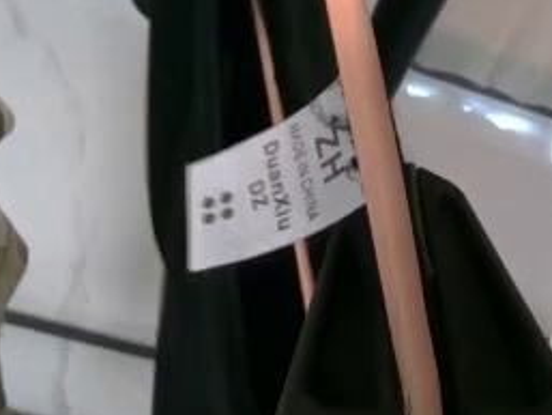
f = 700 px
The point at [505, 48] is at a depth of 1.29 metres.
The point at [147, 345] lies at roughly 1.13 metres from the camera.
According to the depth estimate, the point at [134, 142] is 1.28 metres from the camera.
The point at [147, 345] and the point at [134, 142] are 0.37 metres apart.
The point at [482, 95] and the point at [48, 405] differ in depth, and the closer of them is the point at [48, 405].
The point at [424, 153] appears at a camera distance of 1.34 metres.
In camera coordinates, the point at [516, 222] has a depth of 1.31 metres.
